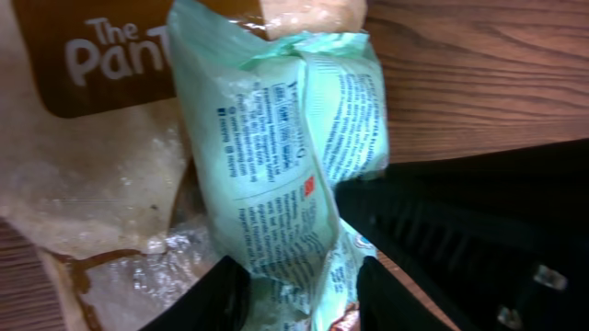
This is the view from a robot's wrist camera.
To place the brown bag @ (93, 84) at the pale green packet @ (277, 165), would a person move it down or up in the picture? Down
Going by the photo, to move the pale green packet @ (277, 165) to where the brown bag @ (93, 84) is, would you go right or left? Left
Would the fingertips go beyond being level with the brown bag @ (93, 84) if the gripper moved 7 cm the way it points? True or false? True
